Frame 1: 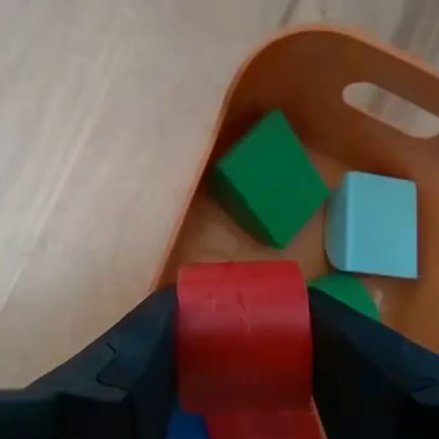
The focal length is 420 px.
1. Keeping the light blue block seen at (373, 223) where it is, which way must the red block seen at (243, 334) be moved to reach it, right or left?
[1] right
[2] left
[1] right
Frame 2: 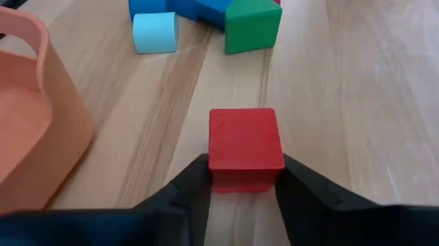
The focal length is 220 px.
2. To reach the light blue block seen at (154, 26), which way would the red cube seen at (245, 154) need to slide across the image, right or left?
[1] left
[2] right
[1] left
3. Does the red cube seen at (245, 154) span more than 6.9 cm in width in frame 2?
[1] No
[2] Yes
[1] No
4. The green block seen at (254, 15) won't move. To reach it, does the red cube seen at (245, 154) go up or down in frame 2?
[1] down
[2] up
[2] up
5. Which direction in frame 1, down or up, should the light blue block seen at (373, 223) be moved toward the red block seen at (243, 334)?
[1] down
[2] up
[1] down
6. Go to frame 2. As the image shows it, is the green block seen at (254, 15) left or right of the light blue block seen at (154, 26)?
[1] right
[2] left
[1] right
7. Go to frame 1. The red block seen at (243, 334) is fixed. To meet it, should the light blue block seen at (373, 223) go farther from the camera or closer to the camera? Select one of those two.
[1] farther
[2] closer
[2] closer
